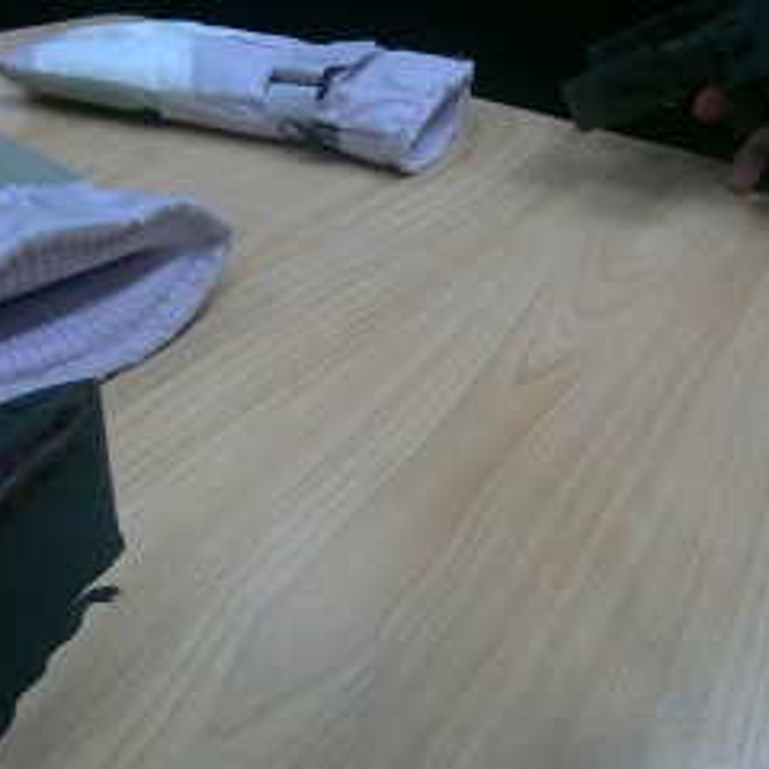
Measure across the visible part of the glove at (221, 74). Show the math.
Real size ≈ 22.2 cm
Edge pixels: (42, 40), (460, 121)
Apparent size = √((460 - 42)² + (121 - 40)²) = 426 px
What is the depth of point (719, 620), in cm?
14.4
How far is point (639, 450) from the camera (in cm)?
18.5
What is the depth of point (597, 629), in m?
0.14
